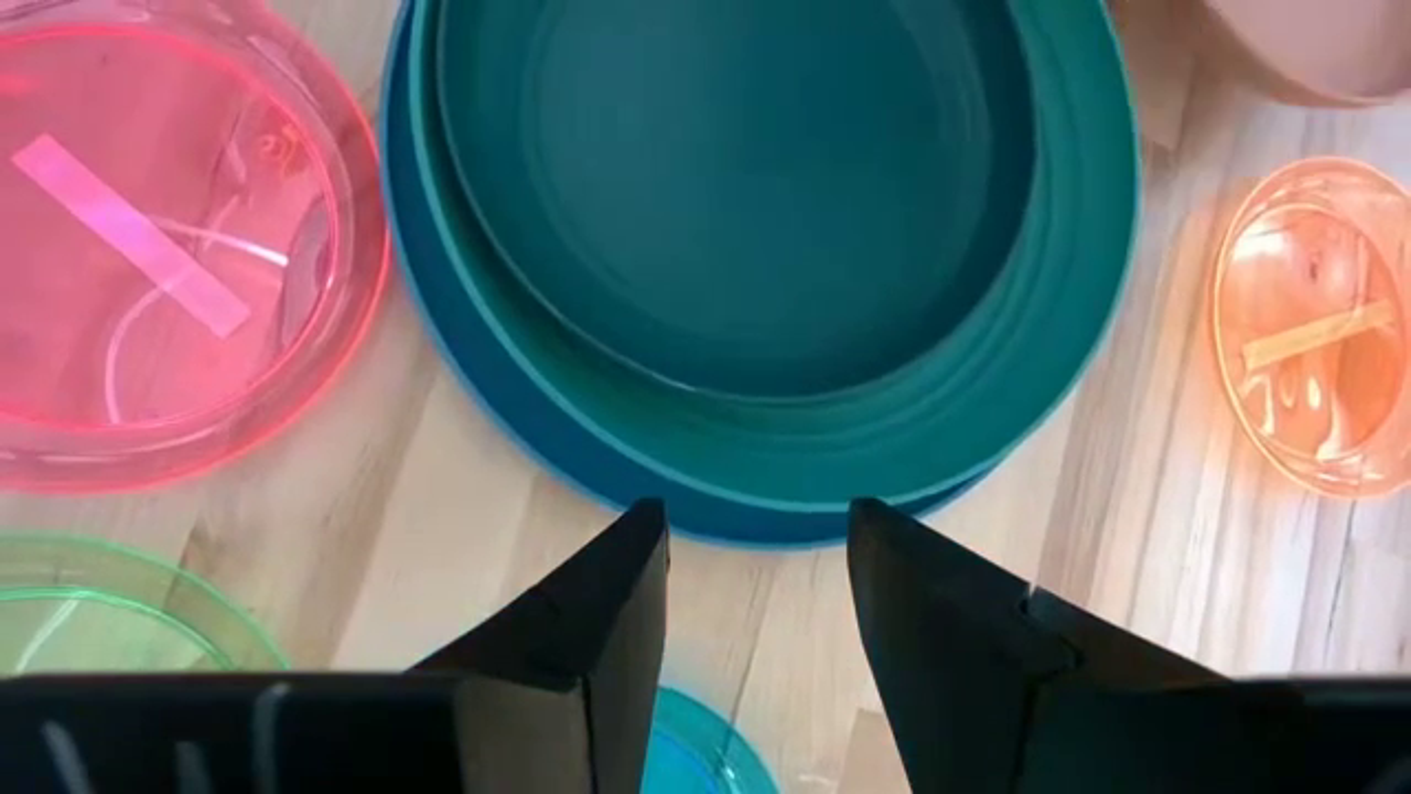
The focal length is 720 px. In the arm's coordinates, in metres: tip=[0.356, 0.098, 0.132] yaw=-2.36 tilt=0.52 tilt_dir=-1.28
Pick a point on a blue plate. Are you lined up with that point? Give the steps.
Blue plate: at (589, 464)
Where the gripper would land: (626, 493)
Error right in the image: about -0.016 m
Error up in the image: about 0.010 m
Image right, in the arm's axes = (cos(yaw), sin(yaw)) = (cos(-2.36), sin(-2.36)) = (-0.710, -0.704)
Image up, in the arm's axes = (-sin(yaw), cos(yaw)) = (0.704, -0.710)
Move = error right * image right + error up * image up = -0.016 * (-0.710, -0.704) + 0.010 * (0.704, -0.710) = (0.018, 0.004) m
New position = tip + move = (0.356, 0.098) + (0.018, 0.004) = (0.374, 0.102) m
Distance to move = sqrt(0.018^2 + 0.004^2) = 0.018 m
Lined up (within 0.02 m)? 0.018 < 0.02, so yes
